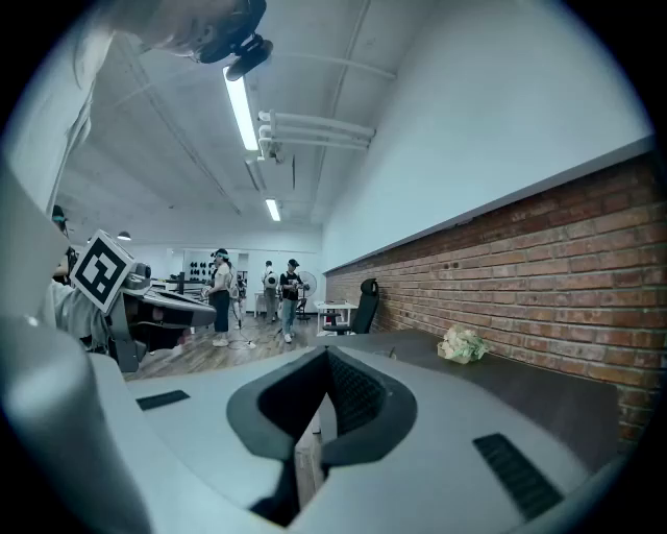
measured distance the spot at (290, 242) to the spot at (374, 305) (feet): 13
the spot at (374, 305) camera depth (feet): 5
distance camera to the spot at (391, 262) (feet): 5
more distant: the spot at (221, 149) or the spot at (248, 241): spot at (248, 241)
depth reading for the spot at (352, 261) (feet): 8
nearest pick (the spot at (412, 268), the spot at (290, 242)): spot at (412, 268)
